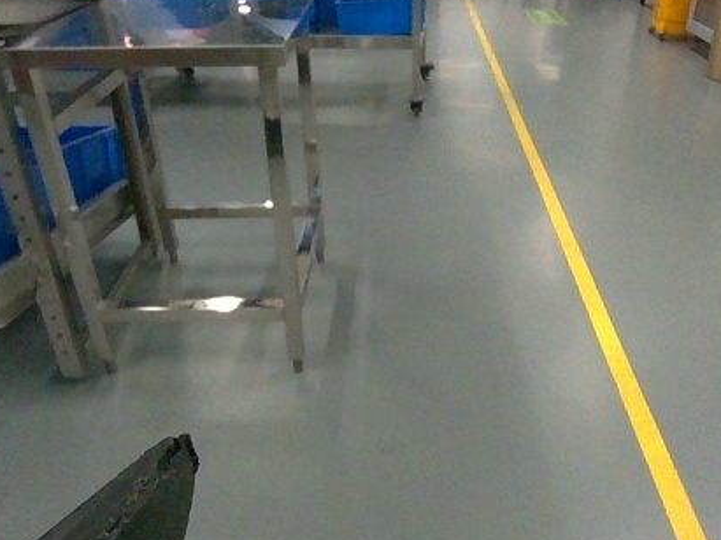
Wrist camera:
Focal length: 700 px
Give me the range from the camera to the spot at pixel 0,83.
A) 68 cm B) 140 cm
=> B
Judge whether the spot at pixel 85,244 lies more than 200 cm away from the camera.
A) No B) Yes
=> A
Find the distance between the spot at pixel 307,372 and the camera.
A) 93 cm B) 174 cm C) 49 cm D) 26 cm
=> B
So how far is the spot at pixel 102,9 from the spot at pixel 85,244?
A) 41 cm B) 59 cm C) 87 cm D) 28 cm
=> B
